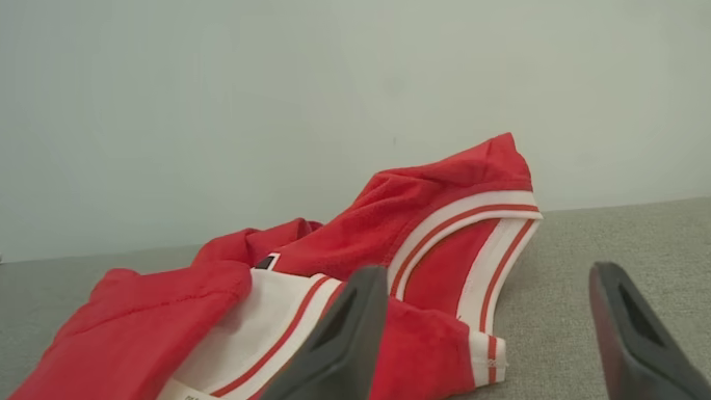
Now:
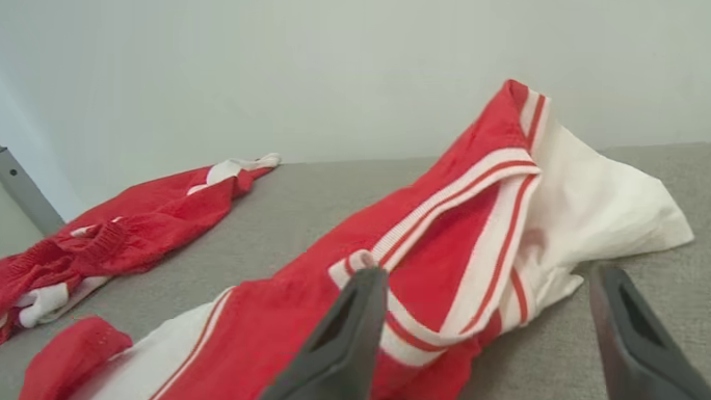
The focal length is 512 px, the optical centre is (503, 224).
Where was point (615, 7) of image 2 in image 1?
[356, 104]
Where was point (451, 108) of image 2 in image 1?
[207, 196]
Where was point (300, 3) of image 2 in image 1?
[31, 92]
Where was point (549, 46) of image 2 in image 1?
[300, 137]
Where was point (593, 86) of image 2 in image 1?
[345, 173]
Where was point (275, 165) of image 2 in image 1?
out of view
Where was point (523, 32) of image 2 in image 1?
[273, 124]
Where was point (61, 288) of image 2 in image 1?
out of view
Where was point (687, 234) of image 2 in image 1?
hidden
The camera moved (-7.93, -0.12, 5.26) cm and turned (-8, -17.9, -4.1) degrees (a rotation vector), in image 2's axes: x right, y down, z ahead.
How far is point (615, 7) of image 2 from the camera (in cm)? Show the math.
Match in image 1: (356, 104)
Lens distortion: small
Without the rotation = (356, 104) rotated by (8, 17.9, 4.1) degrees = (529, 26)
Disparity in x = 529 - 615 = -86 px
Pixels from centre = 529 - 503 = 26 px
Depth = (focal length * move right - pixels from centre * move ahead) / disparity = (512 * (-7.93) - 26 * 5.26) / (-86) = (-4060.16 - 136.76) / (-86) = -4196.92 / (-86) = 48.8 cm
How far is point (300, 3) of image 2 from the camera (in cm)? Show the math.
Match in image 1: (31, 92)
Lens distortion: too large to triangulate
Depth: about 59.0 cm
